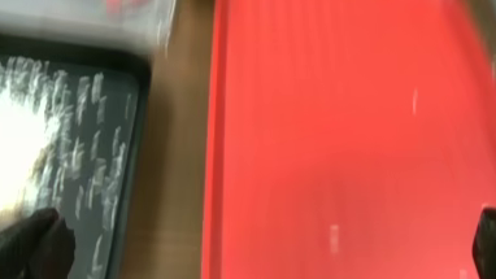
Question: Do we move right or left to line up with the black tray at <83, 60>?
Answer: left

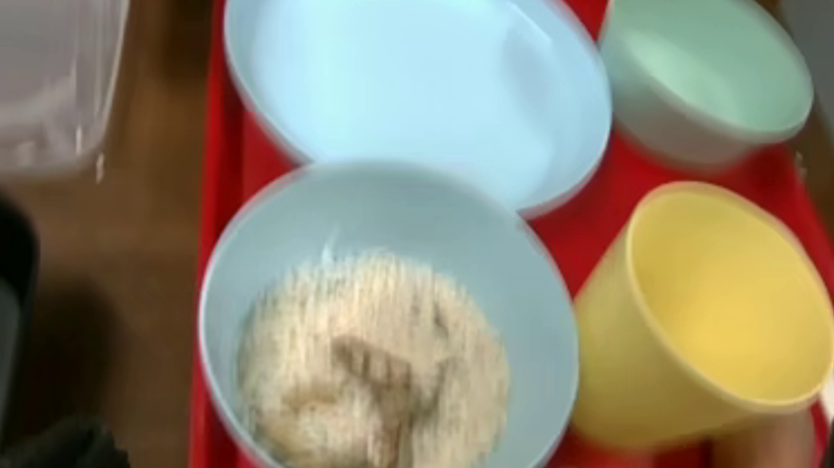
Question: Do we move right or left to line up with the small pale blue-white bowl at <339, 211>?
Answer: left

